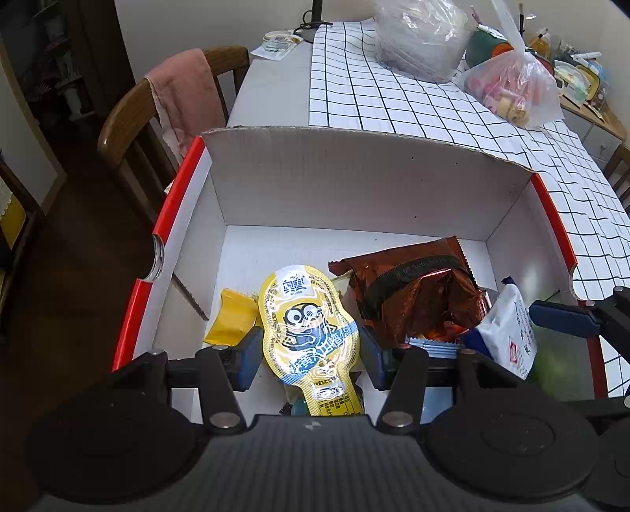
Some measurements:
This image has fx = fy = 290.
Checking: how far is the white cardboard box @ (354,181) from my camera right now?

Looks like 23.2cm.

Which one is more in the foreground, the spot at (139,164) or the spot at (543,341)?

The closer one is the spot at (543,341).

Can you tell how far the spot at (395,320) is from the camera?

It's 16.3cm away.

Along the viewing direction, how far away is the yellow minion pouch @ (310,327)?

About 15.3cm.

The spot at (210,89) vs the spot at (182,183), which is nearer the lens?

The spot at (182,183) is in front.

Tell me which of the spot at (289,342) and the spot at (291,99) sits nearer to the lens.

The spot at (289,342) sits closer.

how far between the yellow minion pouch @ (310,327) and the white cardboard box @ (354,181)

approx 13.1cm

